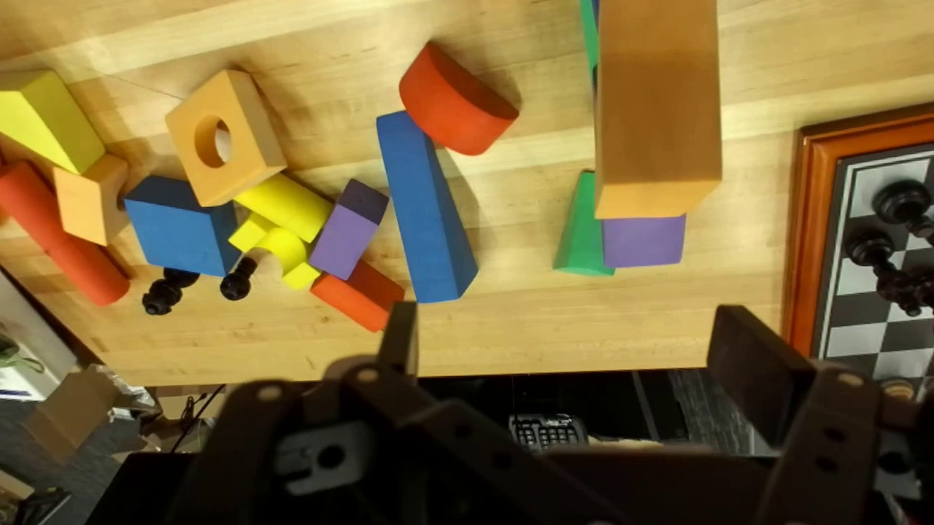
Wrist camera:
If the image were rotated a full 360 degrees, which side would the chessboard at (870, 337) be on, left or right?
Right

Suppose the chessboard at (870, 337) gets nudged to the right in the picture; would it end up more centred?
No

